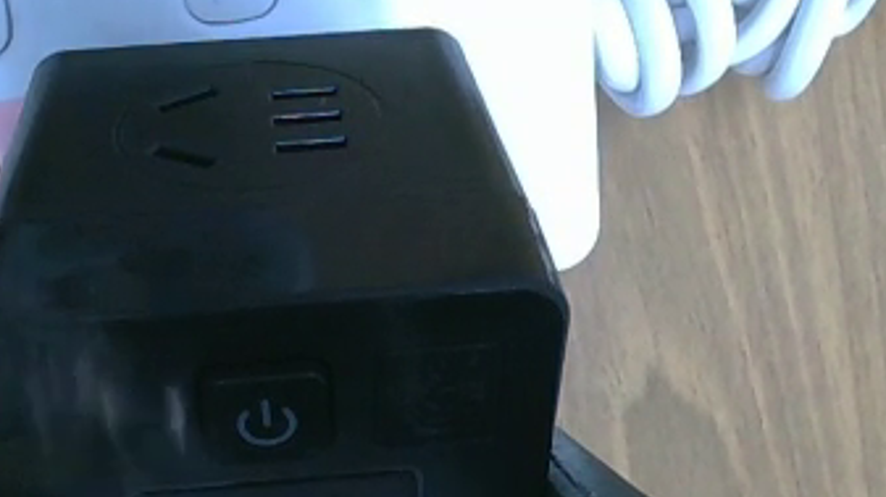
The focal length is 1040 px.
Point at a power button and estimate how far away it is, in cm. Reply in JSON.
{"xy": [269, 411], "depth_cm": 10.3}
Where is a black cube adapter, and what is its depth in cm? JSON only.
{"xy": [293, 224], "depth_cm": 10.5}
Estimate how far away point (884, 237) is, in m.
0.236
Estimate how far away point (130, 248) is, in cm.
10.2
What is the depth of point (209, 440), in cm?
10.5
